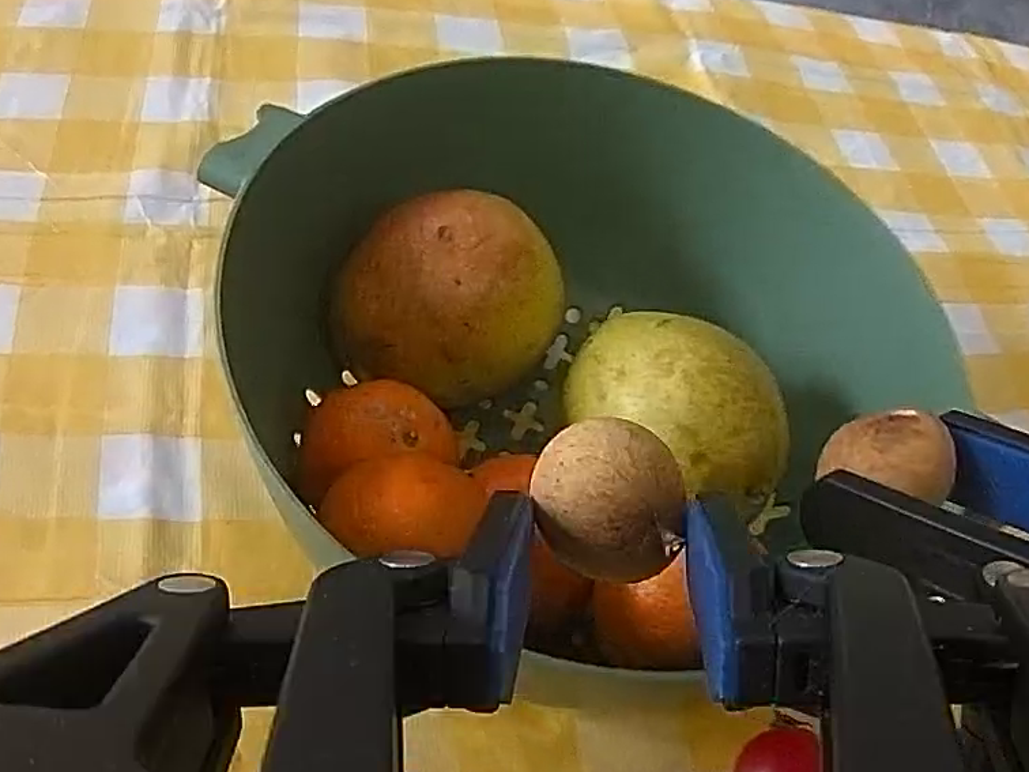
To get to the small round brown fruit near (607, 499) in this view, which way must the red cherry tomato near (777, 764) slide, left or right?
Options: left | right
left
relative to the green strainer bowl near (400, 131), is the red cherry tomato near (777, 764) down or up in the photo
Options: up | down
down
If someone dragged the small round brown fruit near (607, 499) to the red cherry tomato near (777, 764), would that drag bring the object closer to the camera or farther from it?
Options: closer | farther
farther
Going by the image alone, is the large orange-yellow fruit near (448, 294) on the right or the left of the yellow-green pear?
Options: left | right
left
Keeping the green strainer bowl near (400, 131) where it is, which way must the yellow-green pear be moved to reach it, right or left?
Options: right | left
left
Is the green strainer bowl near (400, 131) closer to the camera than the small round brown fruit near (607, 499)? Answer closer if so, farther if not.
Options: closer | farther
farther
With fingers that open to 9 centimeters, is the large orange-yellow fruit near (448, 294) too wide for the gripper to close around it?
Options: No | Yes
No
